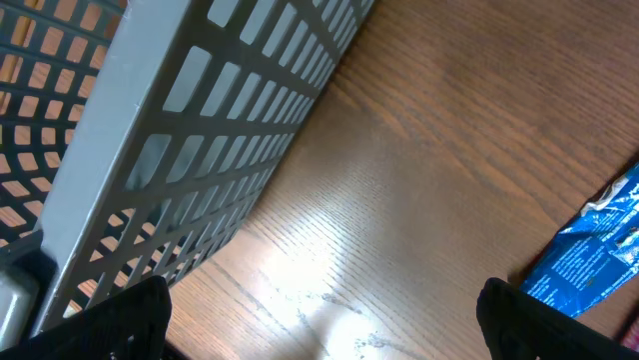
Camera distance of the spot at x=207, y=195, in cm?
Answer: 20.0 centimeters.
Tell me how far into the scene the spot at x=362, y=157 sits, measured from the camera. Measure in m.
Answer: 0.339 meters.
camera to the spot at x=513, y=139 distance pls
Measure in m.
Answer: 0.301 meters.
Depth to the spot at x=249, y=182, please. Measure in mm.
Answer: 275 millimeters.
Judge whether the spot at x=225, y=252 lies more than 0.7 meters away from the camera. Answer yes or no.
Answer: No.
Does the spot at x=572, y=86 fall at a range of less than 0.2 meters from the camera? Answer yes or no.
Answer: No.
